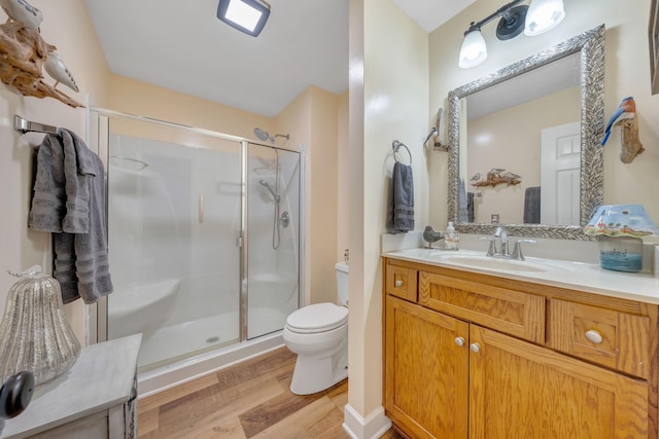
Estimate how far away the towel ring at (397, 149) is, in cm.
131.2
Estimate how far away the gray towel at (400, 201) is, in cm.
123.2
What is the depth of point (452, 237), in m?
1.363
